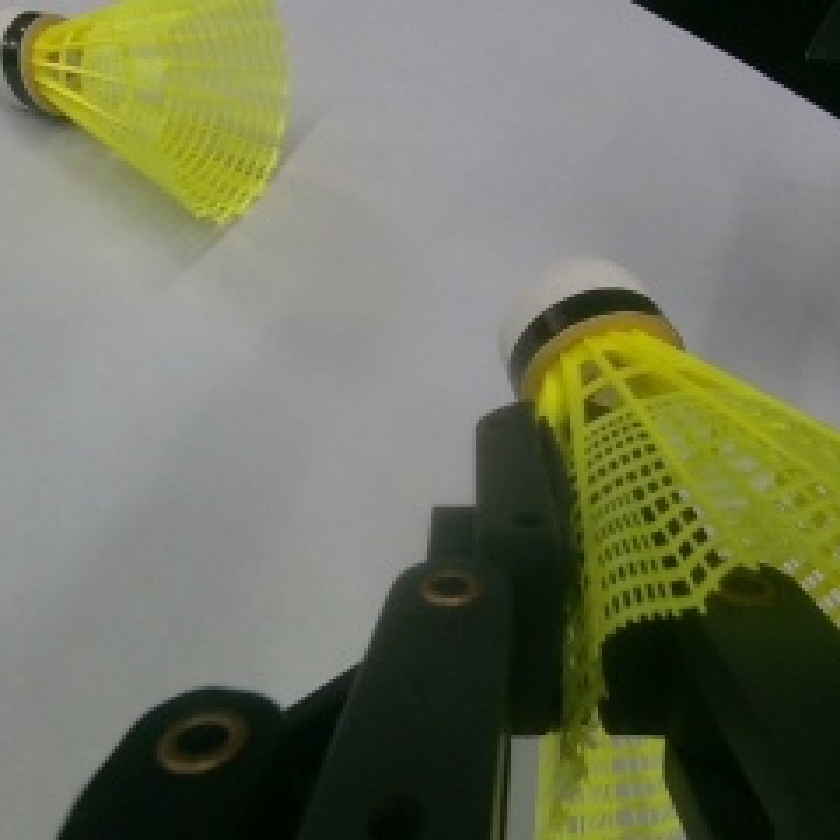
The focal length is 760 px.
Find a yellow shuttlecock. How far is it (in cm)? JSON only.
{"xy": [162, 71], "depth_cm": 18.9}
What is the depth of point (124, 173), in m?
0.223
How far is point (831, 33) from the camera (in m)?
0.209
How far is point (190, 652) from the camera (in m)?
0.158
